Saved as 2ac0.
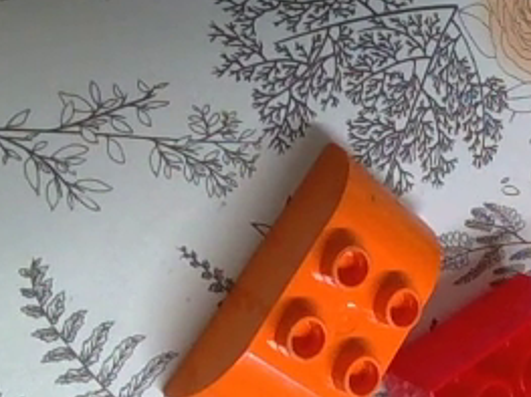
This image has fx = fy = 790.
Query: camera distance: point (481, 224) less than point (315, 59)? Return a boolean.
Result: false
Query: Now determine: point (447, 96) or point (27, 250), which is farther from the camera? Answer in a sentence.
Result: It would be point (447, 96).
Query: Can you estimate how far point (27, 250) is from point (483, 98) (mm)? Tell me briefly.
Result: About 112 millimeters apart.
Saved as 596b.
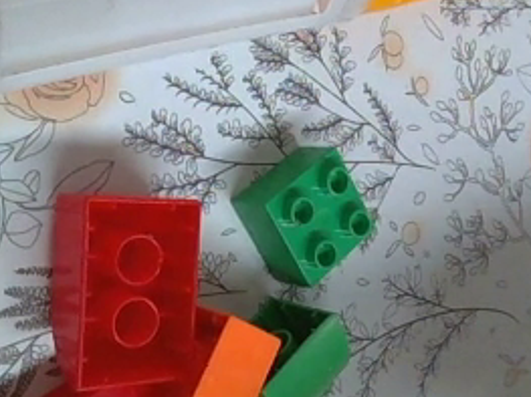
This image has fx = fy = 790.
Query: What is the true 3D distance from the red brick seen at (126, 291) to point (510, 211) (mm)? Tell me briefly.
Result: Roughly 180 millimeters.
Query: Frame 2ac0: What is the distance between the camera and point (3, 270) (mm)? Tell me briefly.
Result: Looks like 146 millimeters.
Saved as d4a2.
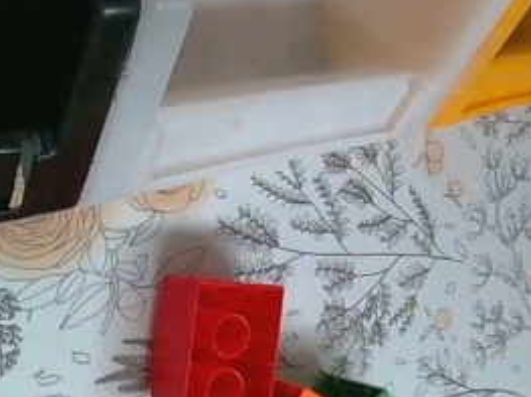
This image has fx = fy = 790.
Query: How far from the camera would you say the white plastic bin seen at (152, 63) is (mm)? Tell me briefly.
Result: Somewhere near 168 millimeters.
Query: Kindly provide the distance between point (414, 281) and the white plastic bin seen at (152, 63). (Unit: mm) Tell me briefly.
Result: Looks like 176 millimeters.
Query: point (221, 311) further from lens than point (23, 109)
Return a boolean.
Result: true
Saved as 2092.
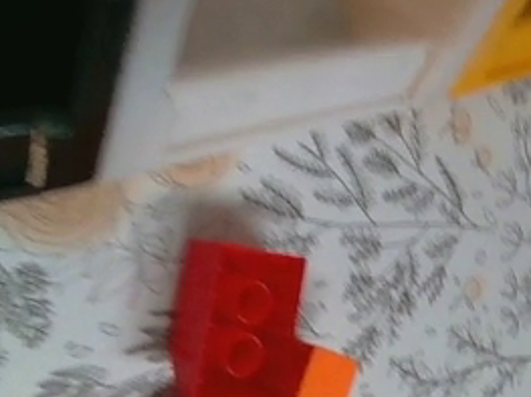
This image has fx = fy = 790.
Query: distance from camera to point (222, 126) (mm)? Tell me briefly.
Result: Around 211 millimeters.
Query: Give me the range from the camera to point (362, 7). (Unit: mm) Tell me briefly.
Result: About 272 millimeters.
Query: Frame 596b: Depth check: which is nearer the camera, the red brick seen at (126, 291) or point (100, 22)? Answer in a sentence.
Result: The closer one is point (100, 22).
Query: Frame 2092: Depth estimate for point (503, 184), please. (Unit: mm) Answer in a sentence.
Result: I'd estimate 328 millimeters.
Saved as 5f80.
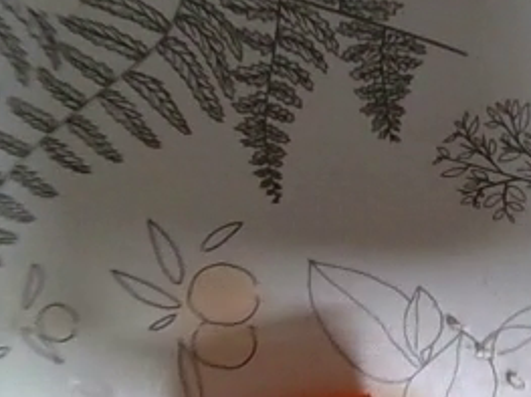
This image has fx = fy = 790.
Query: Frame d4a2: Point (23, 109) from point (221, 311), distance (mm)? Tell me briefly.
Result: Looks like 81 millimeters.
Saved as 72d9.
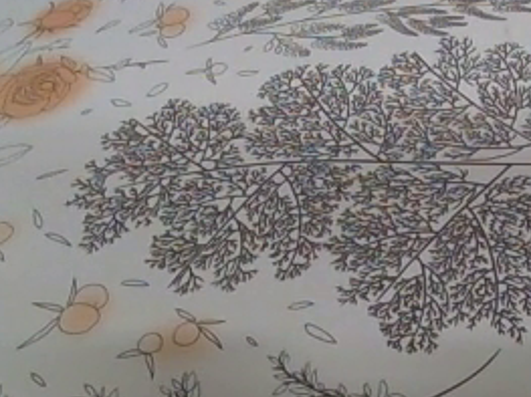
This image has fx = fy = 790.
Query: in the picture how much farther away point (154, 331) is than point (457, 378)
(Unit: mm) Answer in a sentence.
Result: It's 30 millimeters deeper.
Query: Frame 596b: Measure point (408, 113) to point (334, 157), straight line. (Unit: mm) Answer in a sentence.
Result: It's about 56 millimeters.
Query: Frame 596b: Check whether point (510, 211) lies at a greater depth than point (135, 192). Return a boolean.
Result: true
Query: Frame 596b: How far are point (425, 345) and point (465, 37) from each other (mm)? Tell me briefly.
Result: About 121 millimeters.
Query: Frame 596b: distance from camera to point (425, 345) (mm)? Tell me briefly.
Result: Somewhere near 296 millimeters.
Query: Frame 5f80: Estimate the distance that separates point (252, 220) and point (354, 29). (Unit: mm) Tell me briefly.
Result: About 31 millimeters, straight-line.
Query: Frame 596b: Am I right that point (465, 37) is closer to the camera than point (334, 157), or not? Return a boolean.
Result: false
